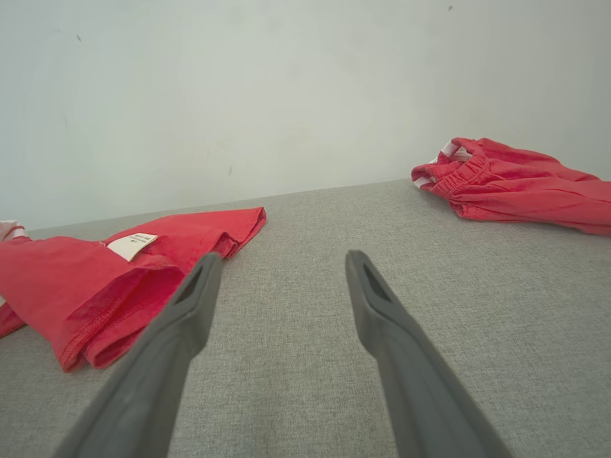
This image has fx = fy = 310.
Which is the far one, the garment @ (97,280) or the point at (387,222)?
the point at (387,222)
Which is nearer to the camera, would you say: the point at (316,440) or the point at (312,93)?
the point at (316,440)
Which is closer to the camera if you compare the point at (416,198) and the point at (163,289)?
the point at (163,289)
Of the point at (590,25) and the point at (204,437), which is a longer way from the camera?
the point at (590,25)
